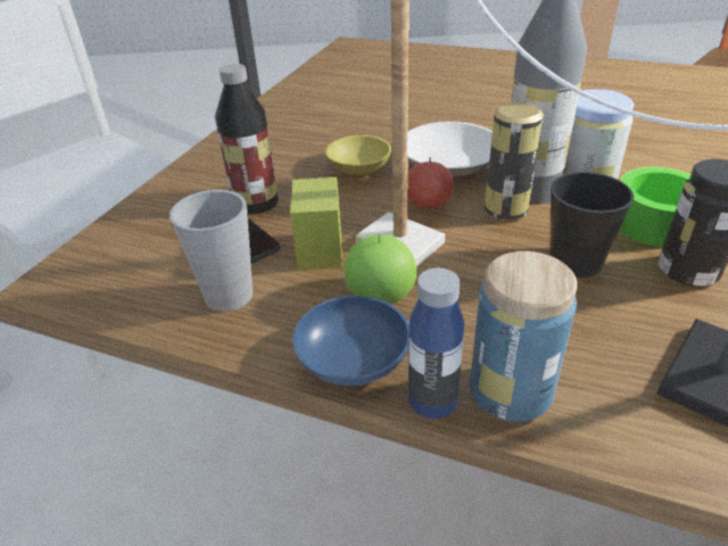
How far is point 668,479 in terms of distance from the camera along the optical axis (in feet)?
1.449

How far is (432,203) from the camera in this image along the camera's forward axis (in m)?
0.724

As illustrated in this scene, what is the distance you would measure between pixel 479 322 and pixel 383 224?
0.272m

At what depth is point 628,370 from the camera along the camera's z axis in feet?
1.730

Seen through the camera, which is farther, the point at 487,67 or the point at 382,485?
the point at 382,485

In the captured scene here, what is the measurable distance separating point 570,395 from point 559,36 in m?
0.379

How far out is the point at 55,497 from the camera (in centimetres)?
131.7

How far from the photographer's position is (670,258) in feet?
2.002

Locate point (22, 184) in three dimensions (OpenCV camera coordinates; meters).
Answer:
(-0.878, -0.226, 1.510)

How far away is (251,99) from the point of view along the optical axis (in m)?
0.685

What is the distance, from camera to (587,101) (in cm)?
72.0

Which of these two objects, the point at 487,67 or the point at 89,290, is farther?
the point at 487,67

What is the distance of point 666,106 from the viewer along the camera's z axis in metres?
0.968

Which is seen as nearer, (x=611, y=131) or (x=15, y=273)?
(x=611, y=131)

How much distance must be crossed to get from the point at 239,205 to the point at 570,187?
0.351 m

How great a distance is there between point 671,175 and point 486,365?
16.11 inches

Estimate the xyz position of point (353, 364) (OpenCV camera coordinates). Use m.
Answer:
(-0.010, 0.084, 0.540)
